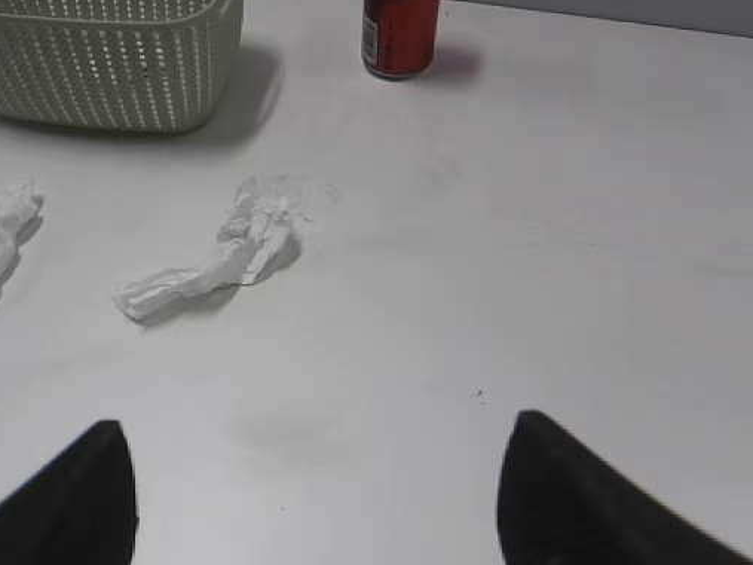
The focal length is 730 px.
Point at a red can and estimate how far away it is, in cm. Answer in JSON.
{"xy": [400, 34], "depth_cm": 53.5}
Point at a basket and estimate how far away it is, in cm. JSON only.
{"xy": [106, 61], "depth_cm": 46.4}
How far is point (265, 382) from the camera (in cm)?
38.7
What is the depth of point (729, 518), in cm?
33.9
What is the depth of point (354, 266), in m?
0.440
